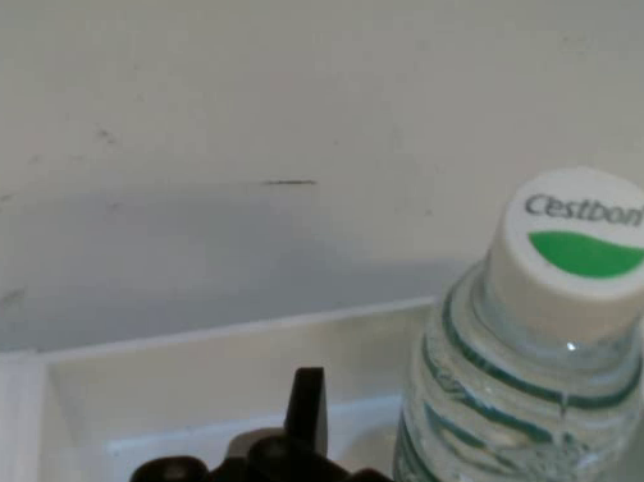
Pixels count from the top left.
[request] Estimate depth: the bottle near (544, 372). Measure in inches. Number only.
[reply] 6.4
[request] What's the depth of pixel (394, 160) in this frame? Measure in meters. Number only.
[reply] 0.404
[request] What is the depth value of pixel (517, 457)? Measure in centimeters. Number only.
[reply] 17.9
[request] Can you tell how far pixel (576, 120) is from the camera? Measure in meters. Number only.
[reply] 0.414
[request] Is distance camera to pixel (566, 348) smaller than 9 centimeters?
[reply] No
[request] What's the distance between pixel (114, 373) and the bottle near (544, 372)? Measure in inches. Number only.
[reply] 6.3
